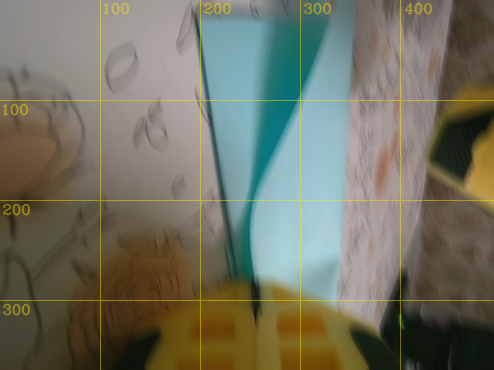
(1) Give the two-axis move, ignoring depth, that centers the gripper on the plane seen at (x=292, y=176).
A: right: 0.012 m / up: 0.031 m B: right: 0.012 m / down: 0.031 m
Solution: A: right: 0.012 m / up: 0.031 m
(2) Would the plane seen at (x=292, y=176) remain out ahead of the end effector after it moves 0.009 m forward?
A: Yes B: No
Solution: A: Yes
